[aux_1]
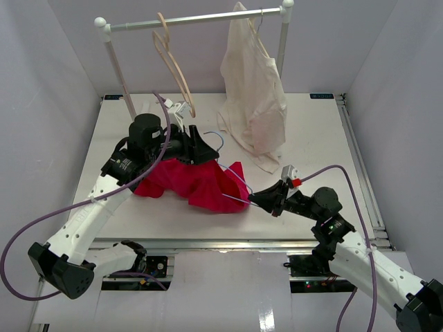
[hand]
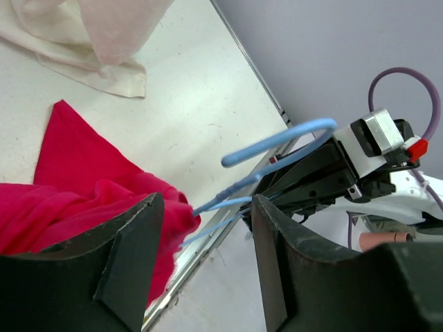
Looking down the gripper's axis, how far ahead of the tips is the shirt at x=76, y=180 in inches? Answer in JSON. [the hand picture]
{"estimate_in": 6.0}
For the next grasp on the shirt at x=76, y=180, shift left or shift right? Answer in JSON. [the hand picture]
{"estimate": "left"}
